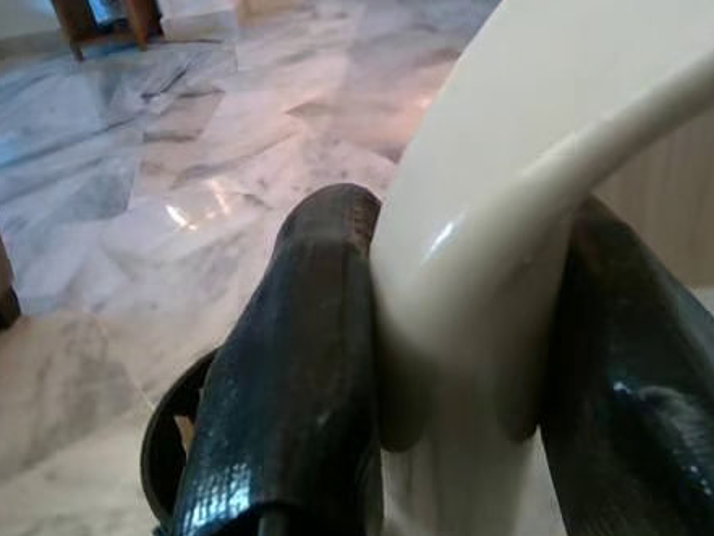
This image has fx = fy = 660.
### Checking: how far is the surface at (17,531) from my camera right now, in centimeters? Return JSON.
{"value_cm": 99.8}

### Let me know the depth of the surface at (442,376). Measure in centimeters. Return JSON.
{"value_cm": 6.8}

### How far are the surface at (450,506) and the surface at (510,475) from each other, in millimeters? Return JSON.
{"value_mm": 12}

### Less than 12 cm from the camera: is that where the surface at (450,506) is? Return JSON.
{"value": true}

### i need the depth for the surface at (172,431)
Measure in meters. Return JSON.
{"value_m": 0.733}

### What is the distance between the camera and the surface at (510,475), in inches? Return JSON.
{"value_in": 3.6}

